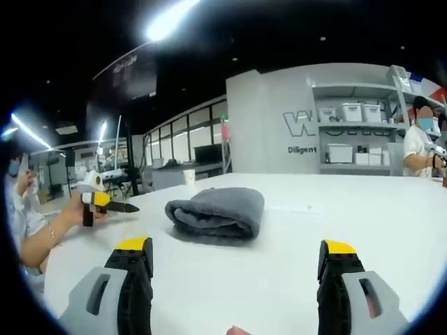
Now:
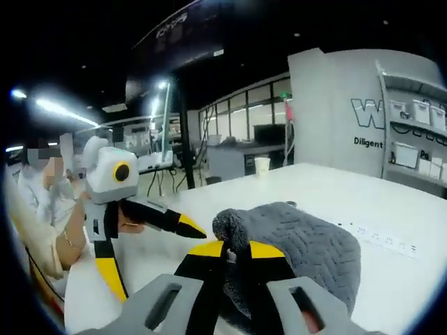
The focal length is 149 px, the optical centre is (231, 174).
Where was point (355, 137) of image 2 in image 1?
[289, 147]
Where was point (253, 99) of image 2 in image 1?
[194, 122]
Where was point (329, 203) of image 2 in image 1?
hidden
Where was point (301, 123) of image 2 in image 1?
[237, 140]
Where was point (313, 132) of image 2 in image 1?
[248, 148]
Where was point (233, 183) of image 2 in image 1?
[168, 190]
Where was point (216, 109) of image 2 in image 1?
[159, 133]
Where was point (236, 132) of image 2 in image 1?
[178, 155]
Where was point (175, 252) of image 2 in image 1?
[126, 223]
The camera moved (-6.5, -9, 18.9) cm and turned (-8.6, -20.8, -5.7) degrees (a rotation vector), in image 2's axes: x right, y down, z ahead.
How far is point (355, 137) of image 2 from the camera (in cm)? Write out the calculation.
Same point in image 1: (289, 147)
Lens distortion: too large to triangulate
Depth ≈ 168.0 cm
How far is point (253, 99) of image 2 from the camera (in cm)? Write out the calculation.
Same point in image 1: (194, 122)
Lens distortion: too large to triangulate
Depth ≈ 394.4 cm
